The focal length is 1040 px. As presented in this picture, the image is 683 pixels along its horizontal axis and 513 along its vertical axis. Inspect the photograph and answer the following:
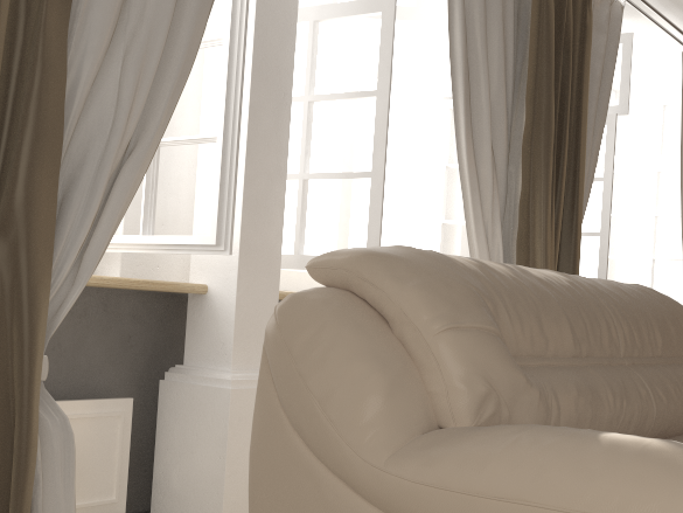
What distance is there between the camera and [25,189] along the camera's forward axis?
6.73ft

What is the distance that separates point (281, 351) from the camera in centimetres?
208

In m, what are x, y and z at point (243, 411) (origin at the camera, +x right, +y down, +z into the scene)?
(-0.29, 0.47, 3.13)

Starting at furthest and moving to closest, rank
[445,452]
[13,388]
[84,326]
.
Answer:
[84,326]
[13,388]
[445,452]

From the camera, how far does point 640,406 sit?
2.54m

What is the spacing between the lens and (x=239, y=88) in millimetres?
2844

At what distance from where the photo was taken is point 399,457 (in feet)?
6.11

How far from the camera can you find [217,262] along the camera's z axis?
127 inches

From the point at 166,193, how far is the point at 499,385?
173 centimetres

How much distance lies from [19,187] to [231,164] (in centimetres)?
86

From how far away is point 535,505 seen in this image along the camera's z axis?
1671mm

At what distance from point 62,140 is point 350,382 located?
755 mm

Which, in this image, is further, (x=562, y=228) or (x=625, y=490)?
(x=562, y=228)

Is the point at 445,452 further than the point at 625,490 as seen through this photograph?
Yes

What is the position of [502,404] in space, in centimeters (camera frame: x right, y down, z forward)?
(32, 29, 201)

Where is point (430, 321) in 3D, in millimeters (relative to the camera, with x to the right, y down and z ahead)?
(174, 128, 2013)

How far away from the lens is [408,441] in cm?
191

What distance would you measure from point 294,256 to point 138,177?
1279mm

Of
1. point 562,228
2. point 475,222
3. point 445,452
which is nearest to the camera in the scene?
point 445,452

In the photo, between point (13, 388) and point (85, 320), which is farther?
point (85, 320)

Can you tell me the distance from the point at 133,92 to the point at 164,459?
4.39ft

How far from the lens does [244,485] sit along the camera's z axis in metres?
3.14

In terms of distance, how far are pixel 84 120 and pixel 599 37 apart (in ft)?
9.09
